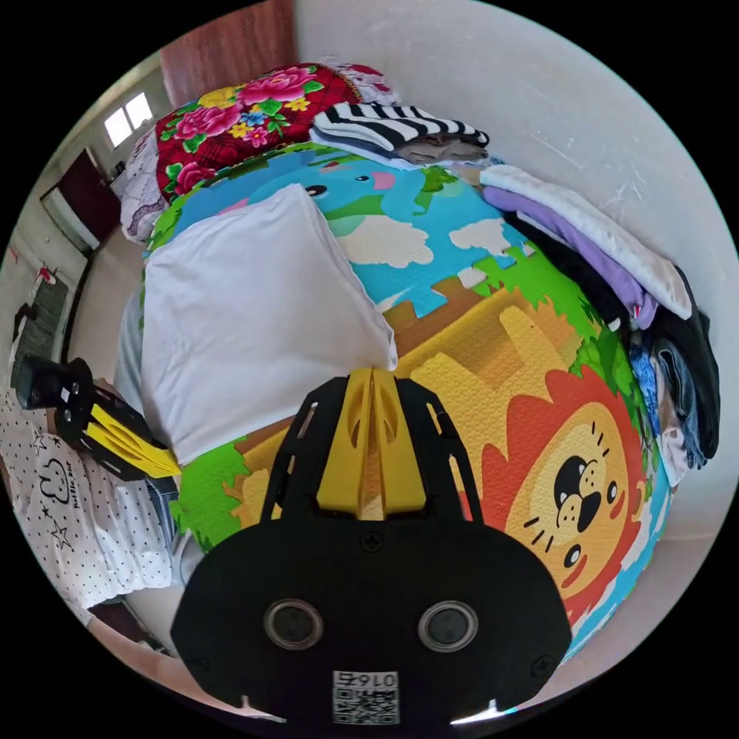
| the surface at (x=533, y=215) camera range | 29 centimeters |
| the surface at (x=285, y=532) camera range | 5 centimeters |
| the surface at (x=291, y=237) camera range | 26 centimeters |
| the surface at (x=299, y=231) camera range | 27 centimeters |
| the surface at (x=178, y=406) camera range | 20 centimeters |
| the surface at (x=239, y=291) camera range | 24 centimeters |
